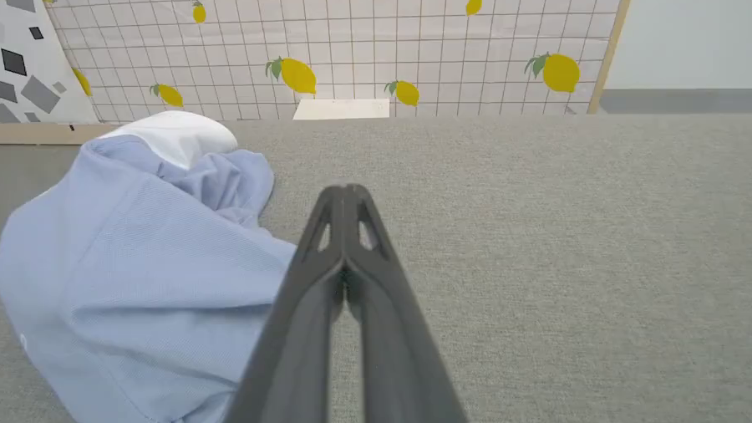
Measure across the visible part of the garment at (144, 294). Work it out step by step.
Physical size ≈ 19.9 cm
Edge pixels: (49, 384), (271, 176)
Apparent size = sqrt((271 - 49)^2 + (384 - 176)^2) = 304 px
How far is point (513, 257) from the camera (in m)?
0.271
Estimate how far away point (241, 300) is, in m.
0.204
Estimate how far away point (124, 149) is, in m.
0.255
